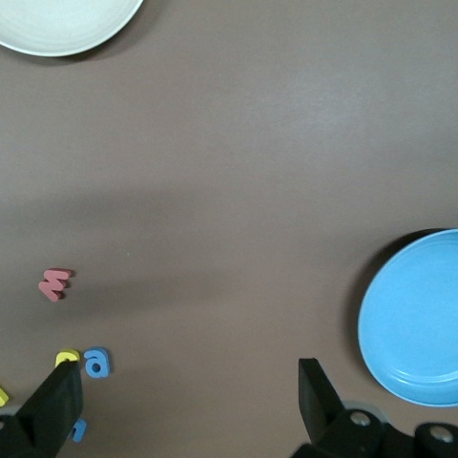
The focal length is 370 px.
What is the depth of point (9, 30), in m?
0.33
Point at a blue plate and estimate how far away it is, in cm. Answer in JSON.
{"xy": [438, 315], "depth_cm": 39.8}
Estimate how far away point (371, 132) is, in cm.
36.7
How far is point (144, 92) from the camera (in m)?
0.36
